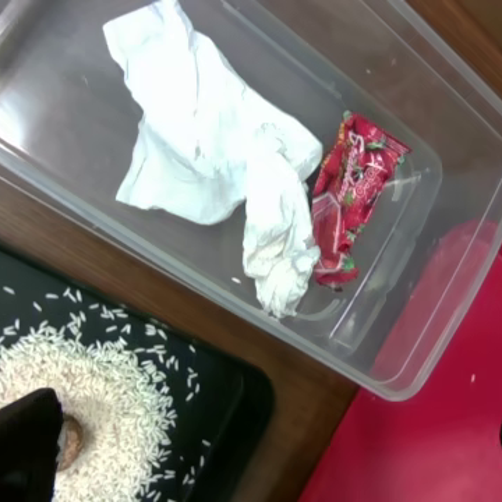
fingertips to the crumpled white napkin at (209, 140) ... 21.7 centimeters
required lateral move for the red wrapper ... right
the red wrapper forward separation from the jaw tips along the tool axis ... 23.9 centimeters
